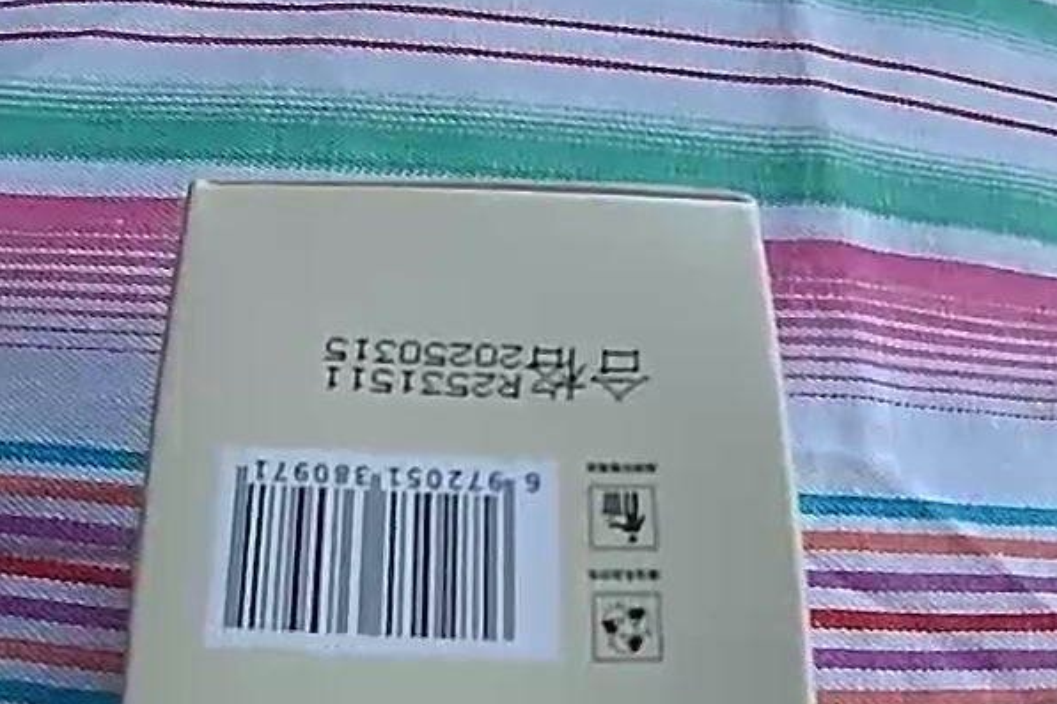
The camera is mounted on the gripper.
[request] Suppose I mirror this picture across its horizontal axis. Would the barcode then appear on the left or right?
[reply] Left
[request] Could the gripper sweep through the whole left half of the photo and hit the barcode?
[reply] Yes
